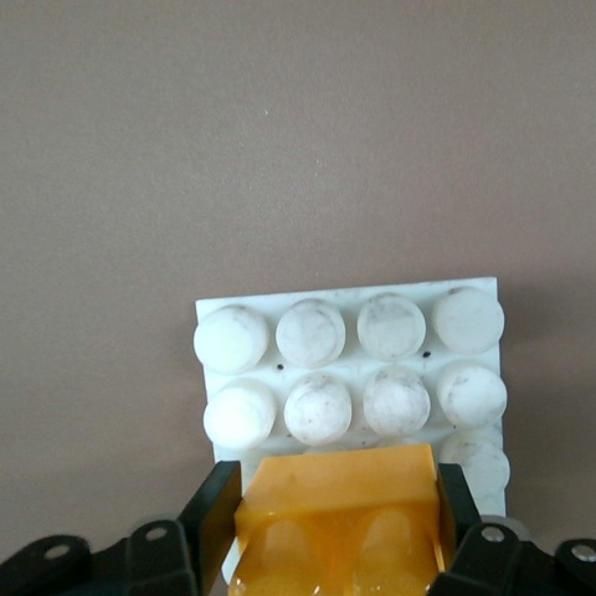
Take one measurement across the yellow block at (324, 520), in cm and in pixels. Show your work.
Physical size ~ 5.9 cm
Edges: (236, 520), (437, 520)
Size in the image = 437 - 236 = 201 px
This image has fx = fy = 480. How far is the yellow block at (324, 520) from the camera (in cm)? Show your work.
Distance = focal length * physical size / size in the image = 480 * 5.9 / 201 = 14.1 cm
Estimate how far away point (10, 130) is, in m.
0.192
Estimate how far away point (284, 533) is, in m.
0.135
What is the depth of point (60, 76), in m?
0.190
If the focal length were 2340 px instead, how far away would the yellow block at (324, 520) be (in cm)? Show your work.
Distance = focal length * physical size / size in the image = 2340 * 5.9 / 201 = 68.7 cm
